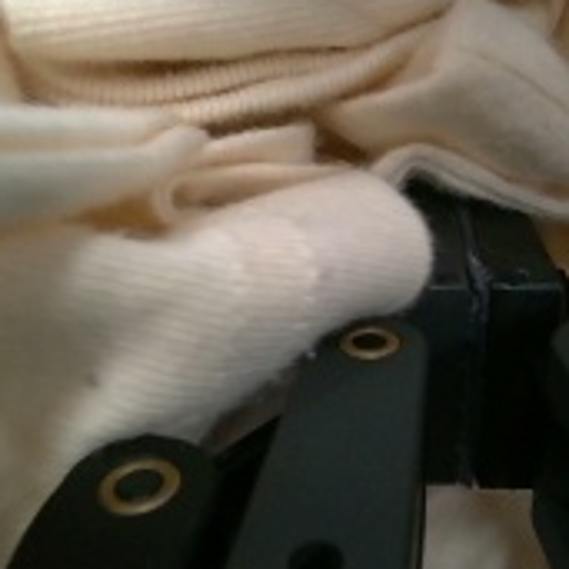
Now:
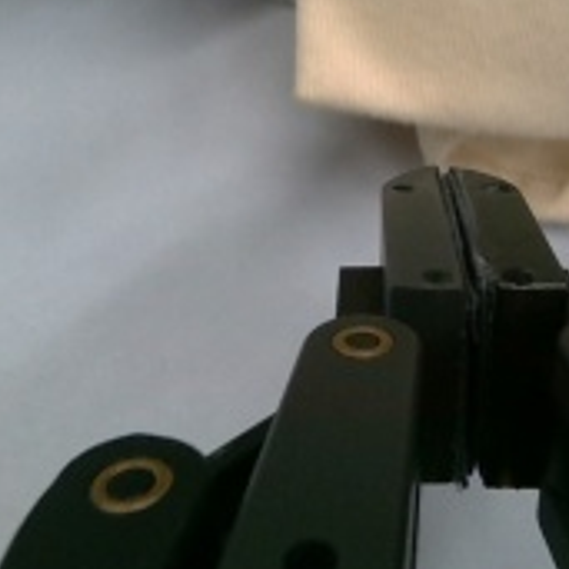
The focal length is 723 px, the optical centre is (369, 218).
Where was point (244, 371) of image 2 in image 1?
out of view
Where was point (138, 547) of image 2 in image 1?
on the gripper
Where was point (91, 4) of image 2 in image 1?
out of view
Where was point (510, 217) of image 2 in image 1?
on the gripper
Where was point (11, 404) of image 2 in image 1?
out of view
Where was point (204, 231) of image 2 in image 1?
out of view
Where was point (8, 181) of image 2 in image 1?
out of view
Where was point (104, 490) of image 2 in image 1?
on the gripper
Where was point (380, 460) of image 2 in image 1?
on the gripper
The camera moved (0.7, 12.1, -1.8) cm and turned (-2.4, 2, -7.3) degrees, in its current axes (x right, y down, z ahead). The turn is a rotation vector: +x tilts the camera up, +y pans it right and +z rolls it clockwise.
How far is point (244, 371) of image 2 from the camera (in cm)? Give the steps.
Same point in image 1: out of view, so can't triangulate
Estimated depth ≈ 11.8 cm
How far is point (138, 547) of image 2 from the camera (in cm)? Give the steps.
Same point in image 1: it moves with the camera, so can't triangulate
Estimated depth ≈ 5.2 cm
